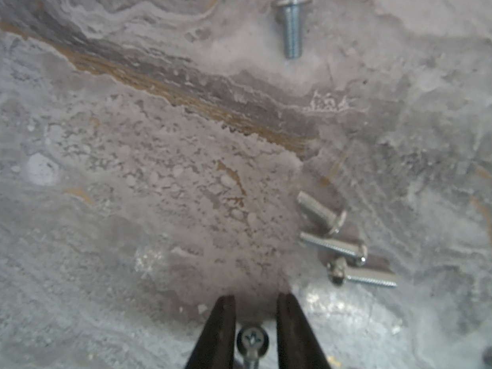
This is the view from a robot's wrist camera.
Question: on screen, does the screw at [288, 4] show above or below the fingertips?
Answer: above

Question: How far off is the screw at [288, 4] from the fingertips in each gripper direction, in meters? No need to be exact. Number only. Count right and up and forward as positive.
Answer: (0.01, 0.09, 0.02)

